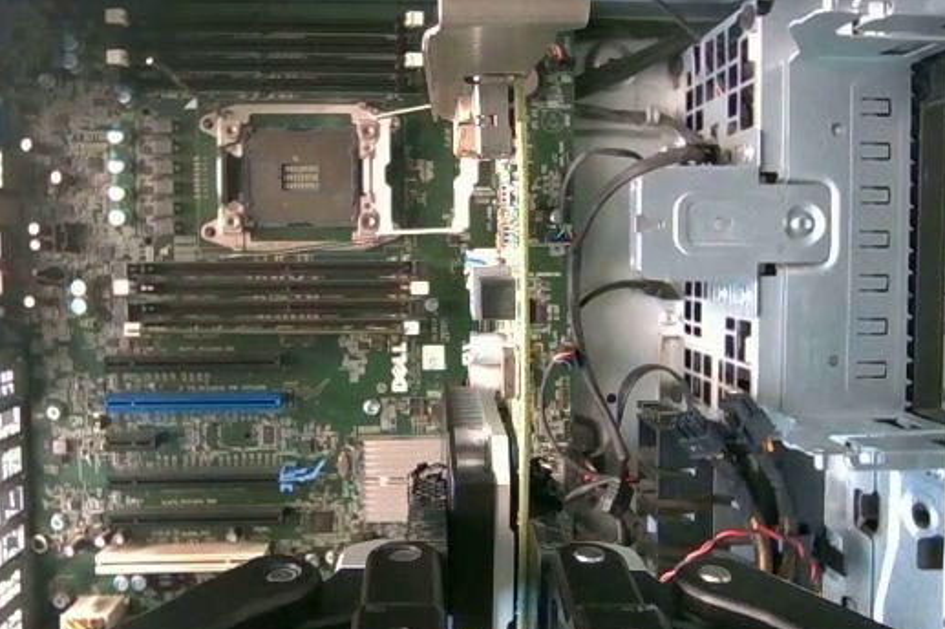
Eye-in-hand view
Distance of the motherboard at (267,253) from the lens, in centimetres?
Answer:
I'd estimate 37.3cm.
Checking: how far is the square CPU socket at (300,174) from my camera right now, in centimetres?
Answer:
Somewhere near 37.3cm.
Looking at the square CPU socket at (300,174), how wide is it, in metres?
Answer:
My estimate is 0.058m.
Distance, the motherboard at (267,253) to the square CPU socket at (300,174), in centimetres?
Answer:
Just about 4.4cm.
